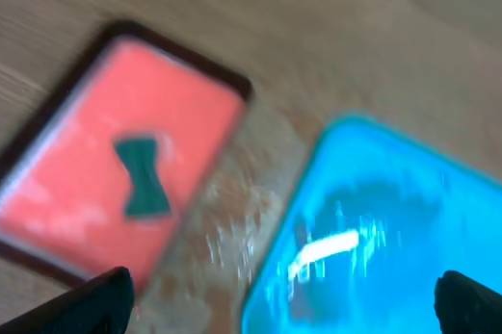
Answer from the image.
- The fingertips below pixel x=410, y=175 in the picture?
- Yes.
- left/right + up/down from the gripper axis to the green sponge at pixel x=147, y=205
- 14.8 centimeters to the left, 10.5 centimeters down.
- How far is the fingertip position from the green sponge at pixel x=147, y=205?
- 28.1 centimeters.
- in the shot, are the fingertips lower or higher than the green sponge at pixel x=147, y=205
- Lower.
